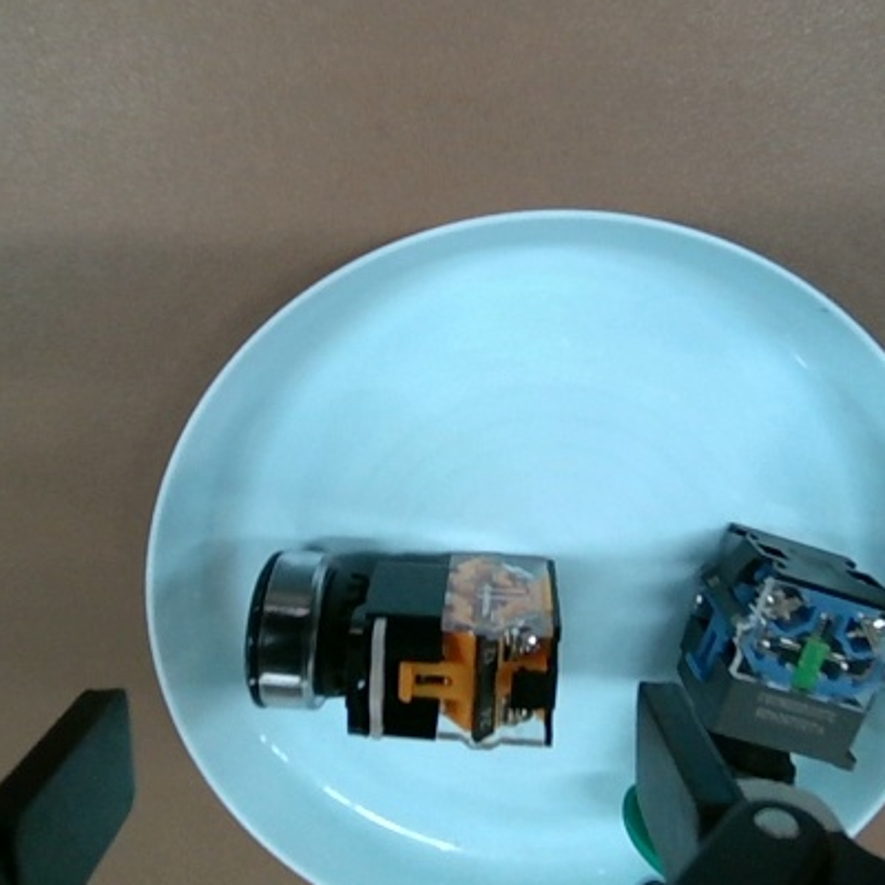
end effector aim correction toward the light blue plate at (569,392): Right 0.039 metres and up 0.056 metres.
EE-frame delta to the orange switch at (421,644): Right 0.006 metres, up 0.006 metres and forward 0.014 metres.
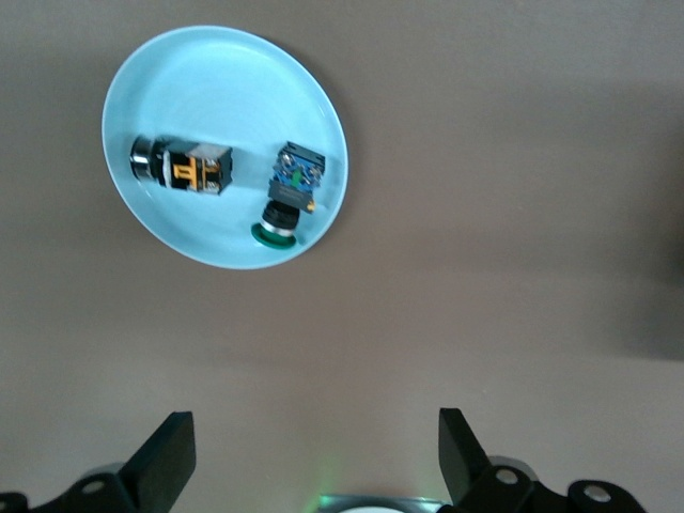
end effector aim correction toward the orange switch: Left 0.106 metres and up 0.116 metres.
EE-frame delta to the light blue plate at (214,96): Left 0.087 metres, up 0.171 metres and forward 0.157 metres.
